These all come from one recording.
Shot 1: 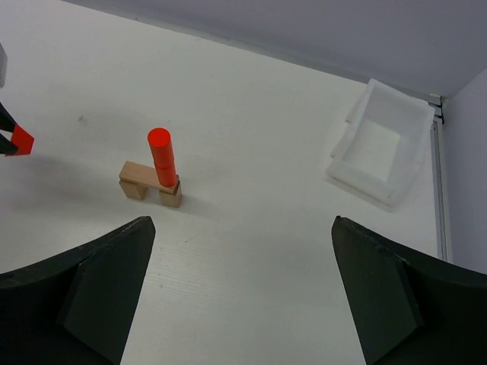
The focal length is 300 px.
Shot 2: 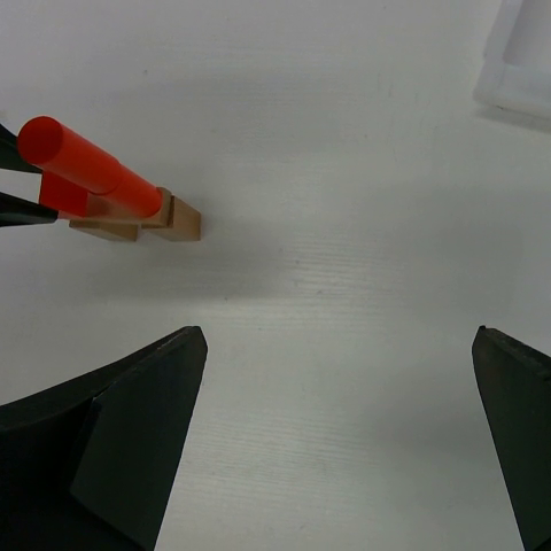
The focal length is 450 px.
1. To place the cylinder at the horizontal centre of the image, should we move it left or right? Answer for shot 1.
right
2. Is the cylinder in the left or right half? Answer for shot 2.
left
